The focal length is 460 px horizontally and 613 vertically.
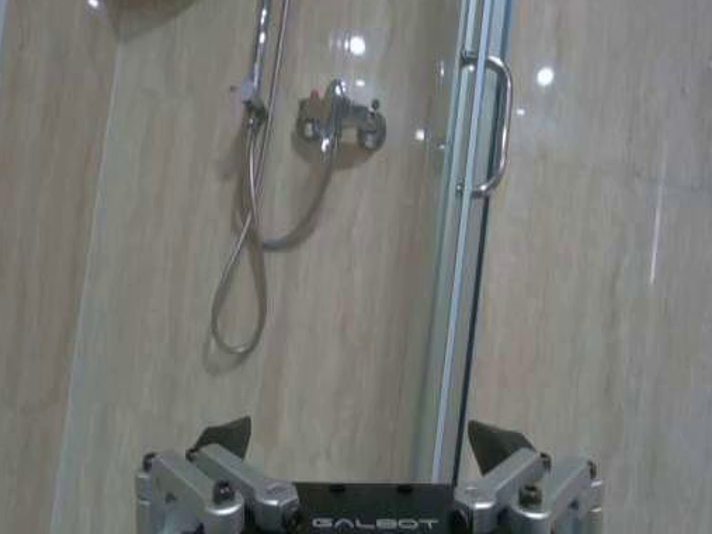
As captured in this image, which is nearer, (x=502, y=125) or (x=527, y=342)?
(x=502, y=125)

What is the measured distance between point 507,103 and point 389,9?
21.30 inches

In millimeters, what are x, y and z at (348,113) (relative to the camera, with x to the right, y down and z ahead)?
(-18, -249, 998)

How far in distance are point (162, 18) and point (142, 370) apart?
0.628 m

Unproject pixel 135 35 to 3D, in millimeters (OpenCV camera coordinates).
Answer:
(-533, -418, 1089)

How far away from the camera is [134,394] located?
3.293ft

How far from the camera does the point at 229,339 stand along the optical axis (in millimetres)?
1017

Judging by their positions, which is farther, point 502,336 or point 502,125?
point 502,336

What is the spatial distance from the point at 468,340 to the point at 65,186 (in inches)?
33.90

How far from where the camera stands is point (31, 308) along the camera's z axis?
2.908 ft

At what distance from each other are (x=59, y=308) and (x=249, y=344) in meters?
0.411

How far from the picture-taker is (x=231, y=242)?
3.418ft

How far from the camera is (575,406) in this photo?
100.4 cm

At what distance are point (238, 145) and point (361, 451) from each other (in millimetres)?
594

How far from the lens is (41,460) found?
94.0 centimetres

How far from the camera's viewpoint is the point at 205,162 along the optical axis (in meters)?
1.062

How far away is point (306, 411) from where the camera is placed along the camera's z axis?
100.0 centimetres

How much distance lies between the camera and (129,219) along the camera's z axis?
1.049m

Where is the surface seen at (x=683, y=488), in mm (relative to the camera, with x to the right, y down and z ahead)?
(687, 349, 982)

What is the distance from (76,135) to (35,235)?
19.3 cm

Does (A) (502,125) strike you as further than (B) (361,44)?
No
